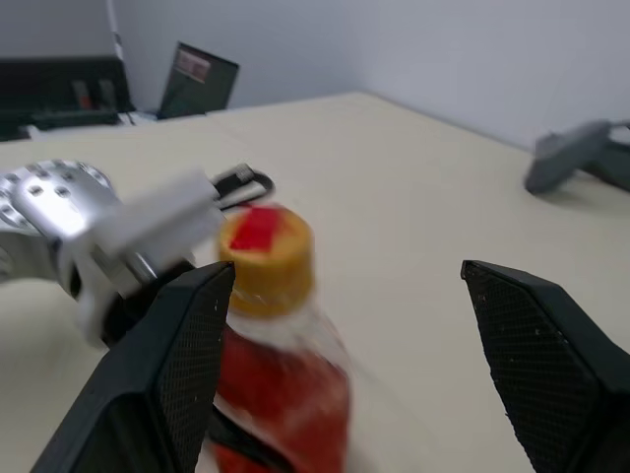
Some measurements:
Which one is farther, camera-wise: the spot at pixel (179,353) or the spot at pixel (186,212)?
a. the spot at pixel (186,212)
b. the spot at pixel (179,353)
a
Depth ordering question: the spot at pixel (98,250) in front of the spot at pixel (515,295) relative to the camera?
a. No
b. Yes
a
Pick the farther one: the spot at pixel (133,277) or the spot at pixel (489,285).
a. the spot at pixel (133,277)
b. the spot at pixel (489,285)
a
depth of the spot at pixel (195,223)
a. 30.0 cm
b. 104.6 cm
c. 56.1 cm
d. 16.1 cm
d
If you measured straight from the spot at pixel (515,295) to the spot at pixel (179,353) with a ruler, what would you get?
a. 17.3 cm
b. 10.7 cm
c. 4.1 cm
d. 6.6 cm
d
